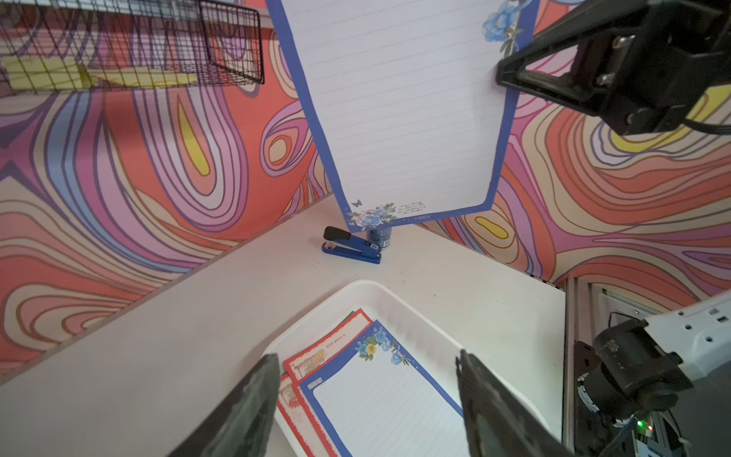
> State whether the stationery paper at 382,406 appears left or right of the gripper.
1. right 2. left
1.
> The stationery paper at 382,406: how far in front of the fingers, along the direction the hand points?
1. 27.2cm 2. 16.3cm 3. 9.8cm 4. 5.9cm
2.
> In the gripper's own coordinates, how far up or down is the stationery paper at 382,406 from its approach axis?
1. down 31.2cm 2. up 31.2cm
1.
